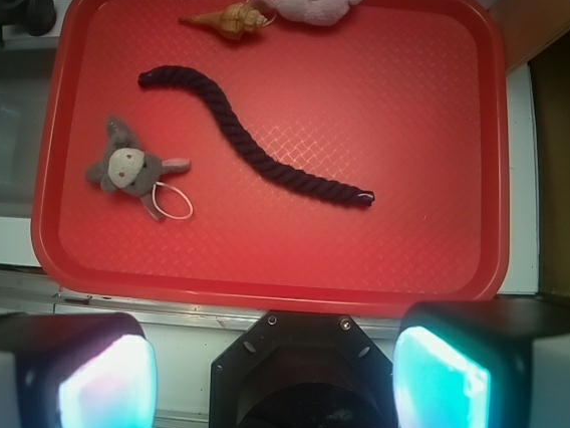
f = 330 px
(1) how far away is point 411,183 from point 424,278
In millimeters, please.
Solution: 83 mm or so.
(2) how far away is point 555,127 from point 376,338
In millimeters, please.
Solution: 244 mm or so.
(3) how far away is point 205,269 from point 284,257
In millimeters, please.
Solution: 68 mm or so.
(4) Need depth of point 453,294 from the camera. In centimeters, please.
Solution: The camera is 28.7 cm from point 453,294.
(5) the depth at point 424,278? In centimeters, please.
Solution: 28.8 cm from the camera.
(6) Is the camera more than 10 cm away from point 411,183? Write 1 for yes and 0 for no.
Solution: 1
